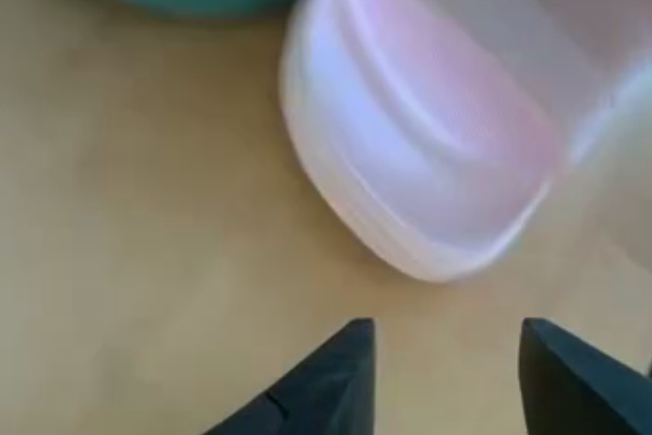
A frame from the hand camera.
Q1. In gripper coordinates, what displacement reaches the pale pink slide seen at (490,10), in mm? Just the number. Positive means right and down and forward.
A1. 23, -59, 96

